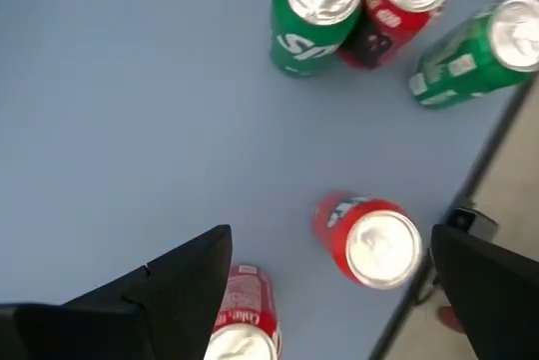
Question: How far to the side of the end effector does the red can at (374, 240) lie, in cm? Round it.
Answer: About 4 cm right.

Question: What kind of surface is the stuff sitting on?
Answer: A flat blue-grey tabletop

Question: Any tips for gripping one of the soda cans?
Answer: Close gently around the sides of the can so the thin metal doesn't dent.

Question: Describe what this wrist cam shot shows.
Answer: Several red and green drink cans are spread over a blue-grey surface, with dark gripper fingers reaching in from the bottom.

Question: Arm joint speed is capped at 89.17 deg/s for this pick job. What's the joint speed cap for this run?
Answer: 89.17 deg/s

